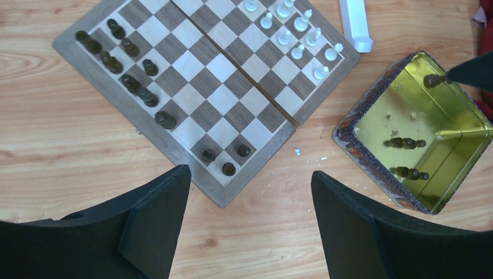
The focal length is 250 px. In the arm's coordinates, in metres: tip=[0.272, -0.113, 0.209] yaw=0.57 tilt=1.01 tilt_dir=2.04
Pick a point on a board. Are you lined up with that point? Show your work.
Board: at (281, 74)
Going straight down, the gripper lands at: (230, 172)
Gap right in the picture: about 0.067 m
Gap up in the picture: about 0.135 m
Picture right, in the arm's axes = (cos(yaw), sin(yaw)) = (cos(0.57), sin(0.57)) = (0.842, 0.540)
Picture up, in the arm's axes = (-sin(yaw), cos(yaw)) = (-0.540, 0.842)
Move = gap right * picture right + gap up * picture up = 0.067 * (0.842, 0.540) + 0.135 * (-0.540, 0.842) = (-0.016, 0.150) m
New position = tip + move = (0.272, -0.113) + (-0.016, 0.150) = (0.256, 0.037) m
Length of the move = sqrt((-0.016)^2 + 0.150^2) = 0.151 m
Lined up (within 0.02 m)? 0.151 >= 0.02, so no
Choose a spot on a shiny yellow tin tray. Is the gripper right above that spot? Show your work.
Shiny yellow tin tray: at (403, 110)
Going straight down, the gripper lands at: (230, 172)
Gap right in the picture: about 0.273 m
Gap up in the picture: about 0.104 m
Picture right, in the arm's axes = (cos(yaw), sin(yaw)) = (cos(0.57), sin(0.57)) = (0.842, 0.540)
Picture up, in the arm's axes = (-sin(yaw), cos(yaw)) = (-0.540, 0.842)
Move = gap right * picture right + gap up * picture up = 0.273 * (0.842, 0.540) + 0.104 * (-0.540, 0.842) = (0.174, 0.235) m
New position = tip + move = (0.272, -0.113) + (0.174, 0.235) = (0.446, 0.122) m
Length of the move = sqrt(0.174^2 + 0.235^2) = 0.292 m
Lined up (within 0.02 m)? 0.292 >= 0.02, so no
